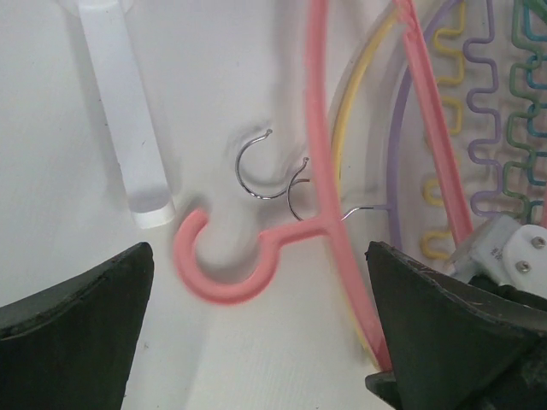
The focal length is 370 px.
Compute the depth difference, pixel (x=412, y=182) minus pixel (x=141, y=155).
about 72 mm
Guess how far pixel (x=191, y=19) is from the lens.
about 290 mm
Pixel (x=151, y=364) is how far from the camera?
about 267 mm
Can you tell how far pixel (x=528, y=265) is from the camera?
about 170 mm
Depth estimate for pixel (x=502, y=55), please.
about 357 mm
What's the length of the vector from pixel (x=502, y=55) to pixel (x=528, y=265)?
about 274 mm
What is the depth value of pixel (x=197, y=243)?
about 280 mm
Work out how far pixel (x=151, y=364) is from pixel (x=141, y=155).
about 153 mm
